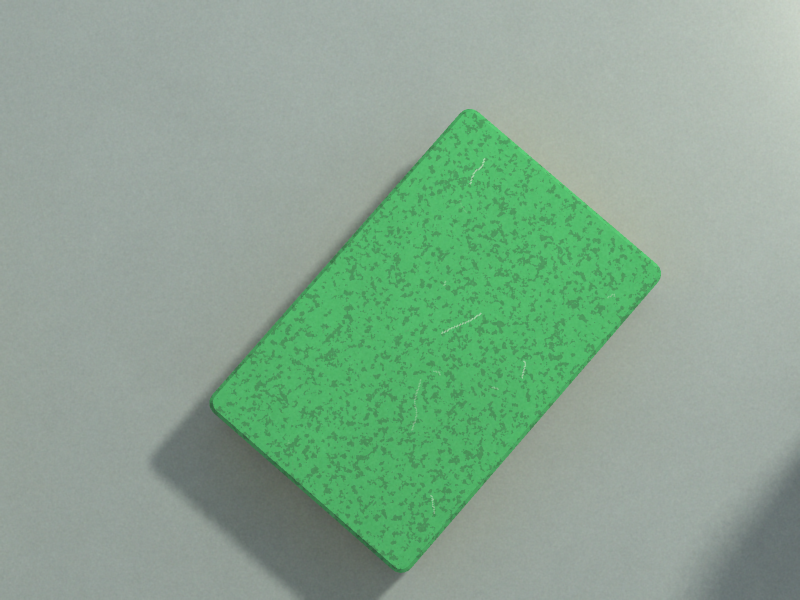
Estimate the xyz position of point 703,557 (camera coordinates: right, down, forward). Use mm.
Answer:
(86, 73, 634)

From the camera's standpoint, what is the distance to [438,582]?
2.079 feet

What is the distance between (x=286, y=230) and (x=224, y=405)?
6.2 centimetres

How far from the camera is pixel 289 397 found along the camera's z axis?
0.61m

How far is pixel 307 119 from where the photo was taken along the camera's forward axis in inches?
25.54

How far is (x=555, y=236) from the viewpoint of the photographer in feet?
2.02

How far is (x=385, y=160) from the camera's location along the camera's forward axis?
0.65 meters

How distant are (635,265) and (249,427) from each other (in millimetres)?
114

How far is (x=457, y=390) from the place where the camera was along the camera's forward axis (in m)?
0.61

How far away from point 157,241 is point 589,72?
0.440 feet

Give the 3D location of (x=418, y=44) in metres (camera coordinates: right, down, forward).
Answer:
(0.005, -0.074, 0.651)

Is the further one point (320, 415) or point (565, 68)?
point (565, 68)

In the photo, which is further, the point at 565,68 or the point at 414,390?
the point at 565,68

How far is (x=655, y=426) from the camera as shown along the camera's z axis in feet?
2.09

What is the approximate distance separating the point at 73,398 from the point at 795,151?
21.9 centimetres

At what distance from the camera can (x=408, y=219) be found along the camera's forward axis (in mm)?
615
